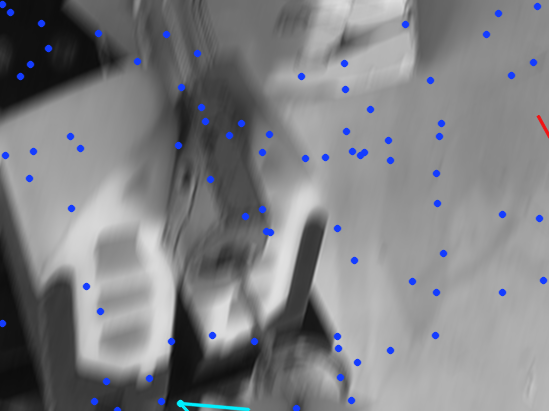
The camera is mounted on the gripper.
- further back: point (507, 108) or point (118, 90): point (507, 108)
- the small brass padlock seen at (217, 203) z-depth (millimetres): 96
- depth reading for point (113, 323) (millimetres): 122
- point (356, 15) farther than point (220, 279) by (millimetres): 66
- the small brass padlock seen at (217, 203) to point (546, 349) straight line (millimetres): 118
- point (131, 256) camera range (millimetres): 114
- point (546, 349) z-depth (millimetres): 172
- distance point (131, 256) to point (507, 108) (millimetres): 113
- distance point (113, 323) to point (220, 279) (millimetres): 24
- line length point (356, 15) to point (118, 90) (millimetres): 95
